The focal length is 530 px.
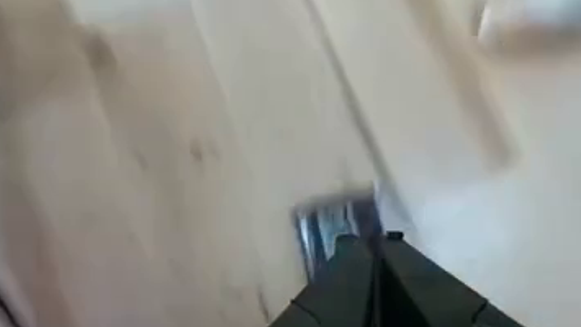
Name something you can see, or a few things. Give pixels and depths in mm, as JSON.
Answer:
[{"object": "small silver-wrapped candy", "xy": [337, 213], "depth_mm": 176}]

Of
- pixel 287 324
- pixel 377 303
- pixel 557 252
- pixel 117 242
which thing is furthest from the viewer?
pixel 117 242

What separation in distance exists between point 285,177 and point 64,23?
0.105 meters

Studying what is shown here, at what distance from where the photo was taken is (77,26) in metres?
0.205

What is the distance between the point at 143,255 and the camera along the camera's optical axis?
0.596ft

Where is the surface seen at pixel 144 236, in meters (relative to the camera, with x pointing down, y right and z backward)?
(0.025, -0.049, -0.183)

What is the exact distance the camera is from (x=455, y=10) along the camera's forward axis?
0.186 m

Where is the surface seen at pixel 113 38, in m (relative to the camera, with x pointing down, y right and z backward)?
(-0.047, -0.066, -0.202)

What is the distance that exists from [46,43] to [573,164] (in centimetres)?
19.4

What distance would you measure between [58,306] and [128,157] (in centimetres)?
5.5

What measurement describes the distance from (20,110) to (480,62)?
6.57 inches

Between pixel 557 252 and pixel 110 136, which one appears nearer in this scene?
pixel 557 252

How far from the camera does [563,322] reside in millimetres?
158

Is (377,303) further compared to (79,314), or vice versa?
(79,314)

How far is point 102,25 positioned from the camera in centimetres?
20.4

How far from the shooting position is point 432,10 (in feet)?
0.614

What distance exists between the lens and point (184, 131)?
7.47 inches

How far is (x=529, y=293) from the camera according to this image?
0.530 ft
